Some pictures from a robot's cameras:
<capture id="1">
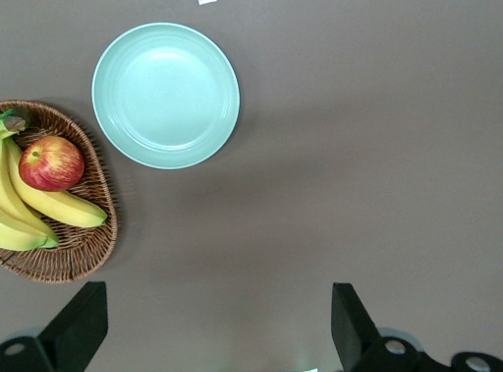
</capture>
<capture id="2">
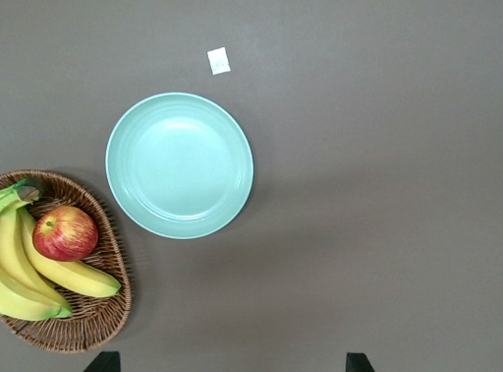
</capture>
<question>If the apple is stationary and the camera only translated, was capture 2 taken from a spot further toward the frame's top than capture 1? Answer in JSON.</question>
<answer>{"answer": "yes"}</answer>
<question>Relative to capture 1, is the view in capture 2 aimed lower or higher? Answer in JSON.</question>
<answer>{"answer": "higher"}</answer>
